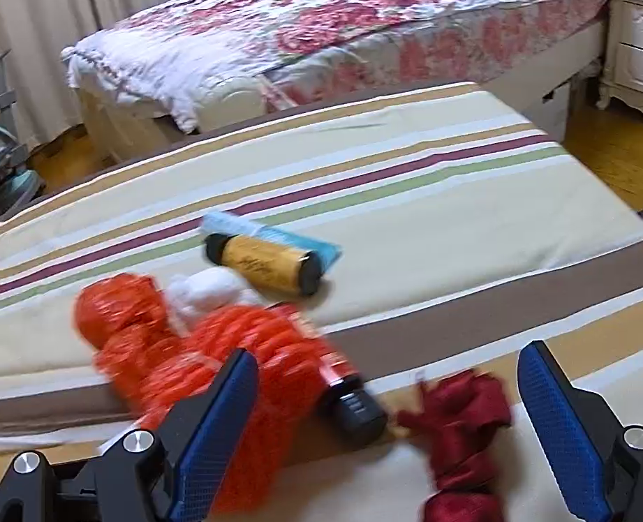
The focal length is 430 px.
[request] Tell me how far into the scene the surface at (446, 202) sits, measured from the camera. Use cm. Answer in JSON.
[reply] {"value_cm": 24.7}
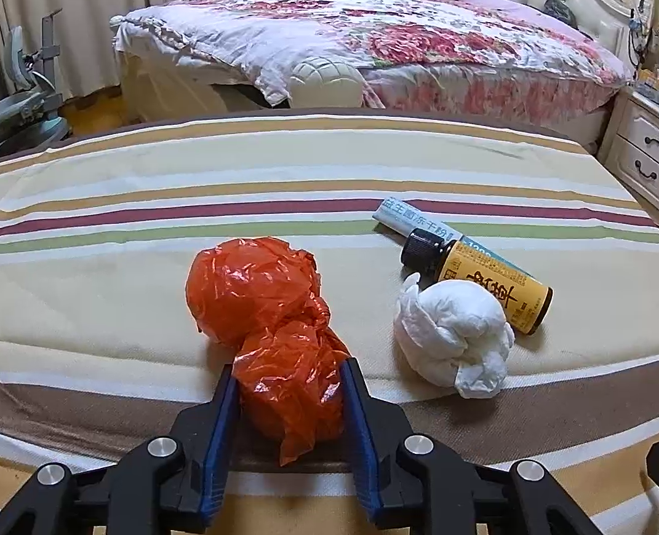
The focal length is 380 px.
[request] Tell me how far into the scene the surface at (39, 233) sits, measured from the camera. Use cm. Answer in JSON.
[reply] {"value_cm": 18.8}
